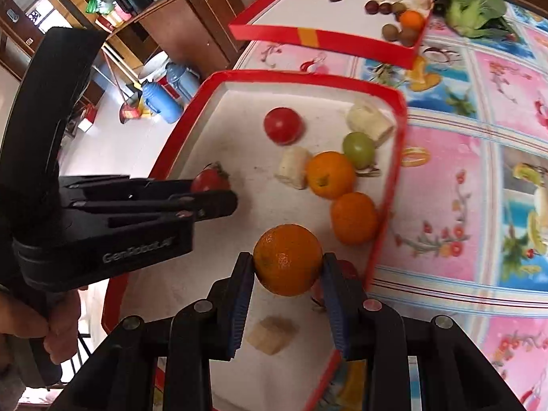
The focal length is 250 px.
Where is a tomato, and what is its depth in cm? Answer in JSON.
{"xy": [282, 124], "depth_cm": 19.4}
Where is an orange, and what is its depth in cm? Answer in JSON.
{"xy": [288, 255], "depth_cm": 10.8}
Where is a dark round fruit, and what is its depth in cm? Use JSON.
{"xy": [370, 6], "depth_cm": 25.1}
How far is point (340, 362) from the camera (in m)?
0.145
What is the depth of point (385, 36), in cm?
23.1
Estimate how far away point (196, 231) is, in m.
0.209
